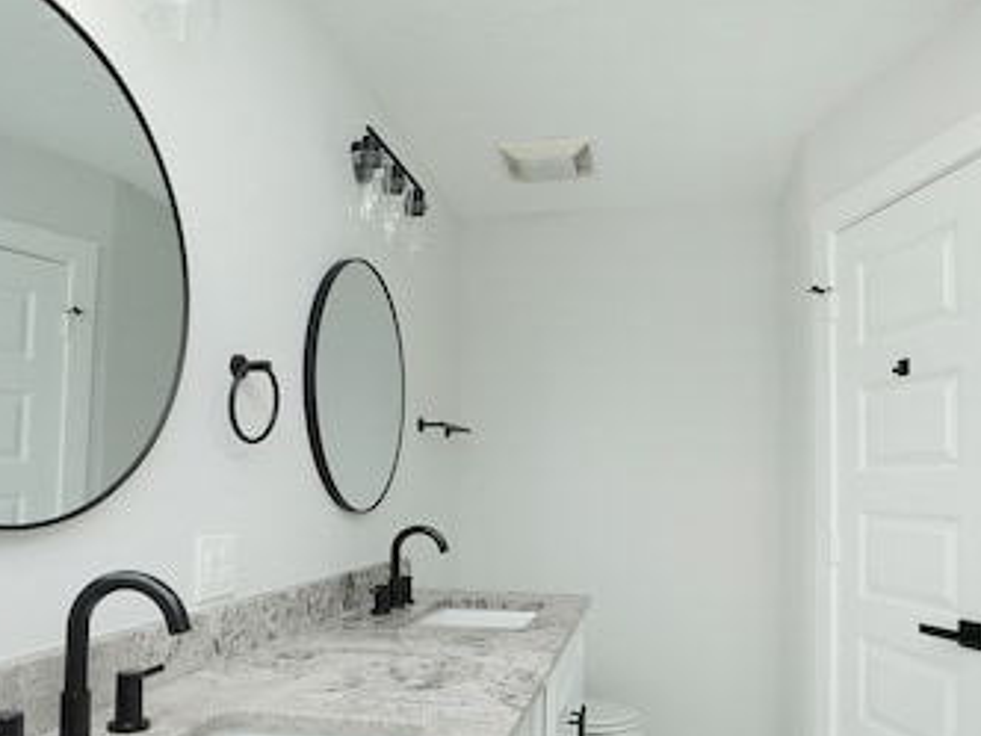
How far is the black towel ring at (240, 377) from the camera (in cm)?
151.6
